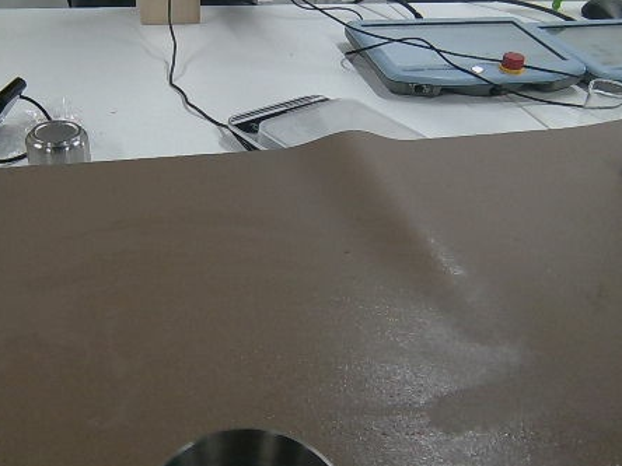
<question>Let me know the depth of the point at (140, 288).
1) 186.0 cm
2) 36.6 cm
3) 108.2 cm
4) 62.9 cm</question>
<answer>2</answer>
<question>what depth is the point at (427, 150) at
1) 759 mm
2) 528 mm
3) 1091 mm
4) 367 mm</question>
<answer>2</answer>
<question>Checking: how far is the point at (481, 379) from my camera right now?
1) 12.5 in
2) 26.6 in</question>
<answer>1</answer>
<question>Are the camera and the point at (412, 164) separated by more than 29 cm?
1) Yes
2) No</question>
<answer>1</answer>
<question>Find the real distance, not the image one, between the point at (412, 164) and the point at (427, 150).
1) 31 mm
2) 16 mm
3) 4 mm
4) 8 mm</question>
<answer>1</answer>
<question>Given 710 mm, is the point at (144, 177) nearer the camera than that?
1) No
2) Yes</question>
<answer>2</answer>
